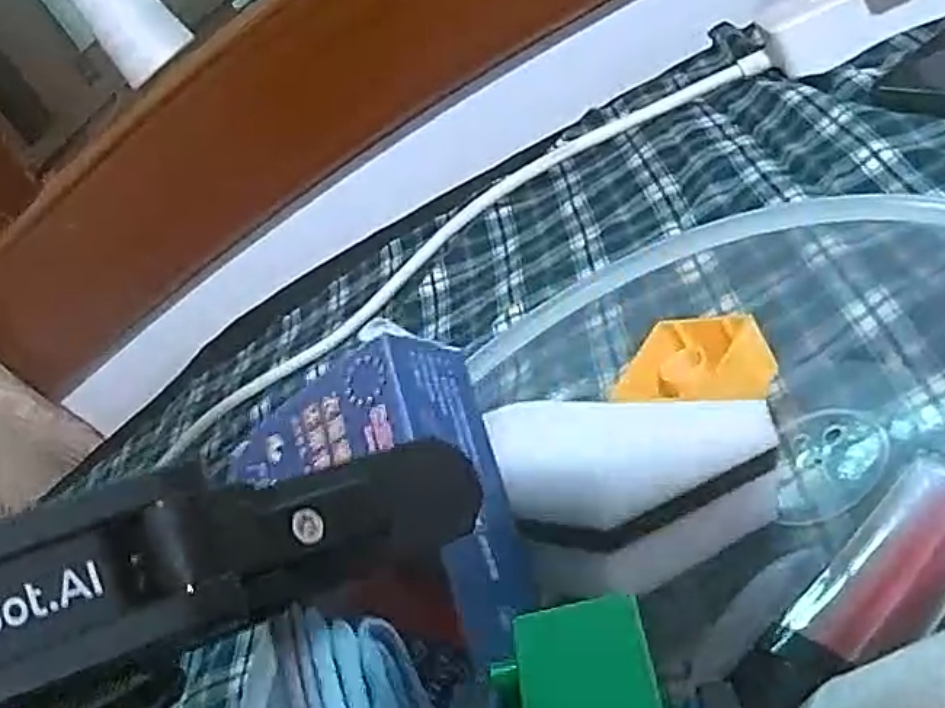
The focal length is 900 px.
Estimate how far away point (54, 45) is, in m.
0.52
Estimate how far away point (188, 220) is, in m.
0.52
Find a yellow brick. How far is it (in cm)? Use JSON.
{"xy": [700, 356], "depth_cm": 22.6}
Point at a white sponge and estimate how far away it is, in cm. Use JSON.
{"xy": [634, 451], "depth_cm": 18.1}
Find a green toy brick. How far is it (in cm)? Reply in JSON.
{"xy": [590, 691], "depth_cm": 11.9}
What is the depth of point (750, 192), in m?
0.32
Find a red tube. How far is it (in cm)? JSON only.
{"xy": [910, 553], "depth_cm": 15.8}
